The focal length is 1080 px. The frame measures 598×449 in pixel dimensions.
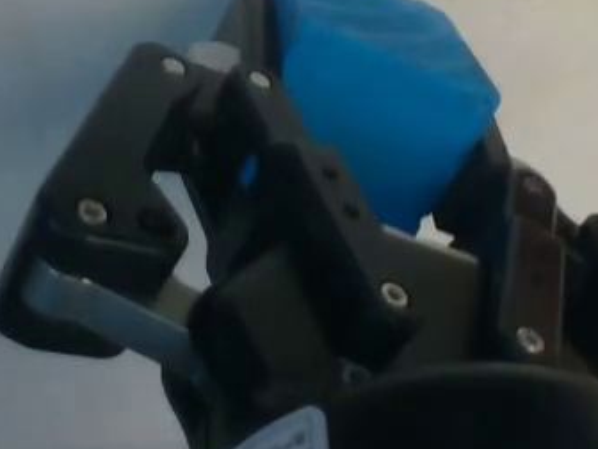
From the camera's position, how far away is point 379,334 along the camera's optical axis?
0.141 metres

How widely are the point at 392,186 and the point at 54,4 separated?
11.2cm

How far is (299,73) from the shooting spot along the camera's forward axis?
21.4 centimetres

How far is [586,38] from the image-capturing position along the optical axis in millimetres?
315

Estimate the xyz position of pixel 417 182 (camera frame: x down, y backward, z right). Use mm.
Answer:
(-8, -222, 24)

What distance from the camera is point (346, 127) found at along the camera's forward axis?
217 millimetres

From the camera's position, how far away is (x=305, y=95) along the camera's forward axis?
215mm

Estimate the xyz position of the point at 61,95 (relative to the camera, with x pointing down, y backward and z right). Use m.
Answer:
(-0.036, -0.294, -0.065)

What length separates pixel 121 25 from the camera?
0.286 m

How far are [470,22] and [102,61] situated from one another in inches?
4.02

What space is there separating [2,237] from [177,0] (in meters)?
0.090

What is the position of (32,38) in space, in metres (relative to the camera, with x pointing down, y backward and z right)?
(-0.049, -0.283, -0.070)

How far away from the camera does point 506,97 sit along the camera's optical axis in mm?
321

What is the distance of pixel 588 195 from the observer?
13.67 inches

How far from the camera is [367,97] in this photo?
21.5 centimetres

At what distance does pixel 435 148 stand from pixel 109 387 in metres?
0.180
